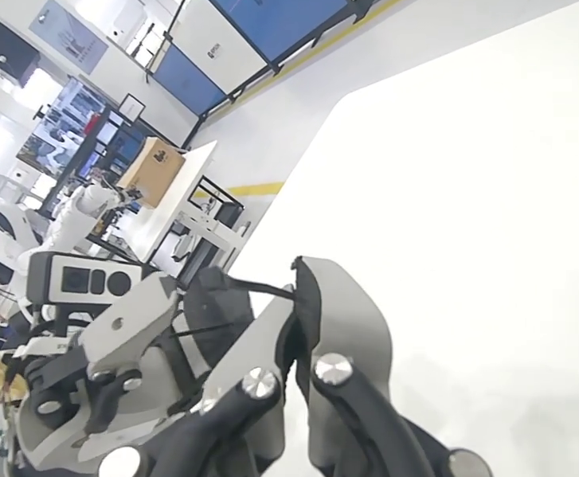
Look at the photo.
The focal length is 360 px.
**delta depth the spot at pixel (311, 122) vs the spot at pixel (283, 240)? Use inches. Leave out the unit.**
84.6

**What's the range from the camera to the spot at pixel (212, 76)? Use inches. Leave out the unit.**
188.3

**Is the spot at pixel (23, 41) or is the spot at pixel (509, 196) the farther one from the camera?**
spot at pixel (23, 41)

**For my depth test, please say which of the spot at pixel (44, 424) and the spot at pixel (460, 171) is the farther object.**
spot at pixel (460, 171)

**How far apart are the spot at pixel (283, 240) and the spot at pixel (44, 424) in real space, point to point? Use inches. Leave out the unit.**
15.7

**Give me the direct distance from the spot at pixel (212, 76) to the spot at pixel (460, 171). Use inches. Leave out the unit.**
194.6

